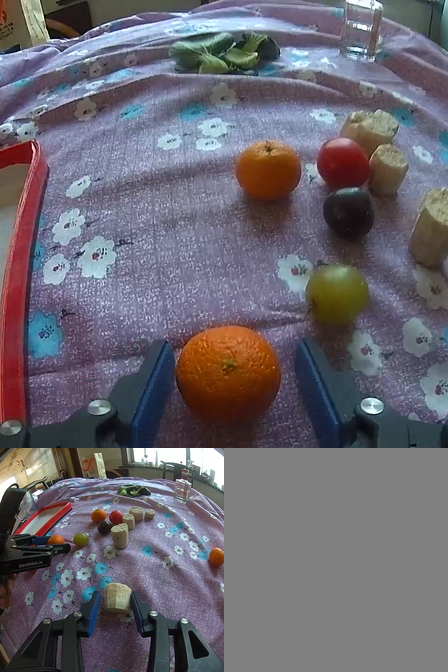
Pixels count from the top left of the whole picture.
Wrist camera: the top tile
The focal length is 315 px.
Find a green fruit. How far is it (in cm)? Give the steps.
Position in the image: (337, 292)
Endpoints: (337, 263), (337, 327)
Apparent span = 327 - 263 = 64 px
True span ≈ 2.7 cm
Distance from the camera = focal length × true span / apparent span = 315 × 2.7 / 64 = 13.3 cm
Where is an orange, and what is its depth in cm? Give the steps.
Position in the image: (227, 373)
Endpoints: (177, 385), (279, 361)
Apparent span = √((279 - 177)² + (385 - 361)²) = 105 px
True span ≈ 3.5 cm
Distance from the camera = focal length × true span / apparent span = 315 × 3.5 / 105 = 10.5 cm
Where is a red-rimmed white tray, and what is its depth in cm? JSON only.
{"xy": [22, 245], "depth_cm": 13.8}
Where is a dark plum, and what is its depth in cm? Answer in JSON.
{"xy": [349, 212], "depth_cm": 14.8}
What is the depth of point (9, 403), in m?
0.093
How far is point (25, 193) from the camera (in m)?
0.147
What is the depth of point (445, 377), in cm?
11.6
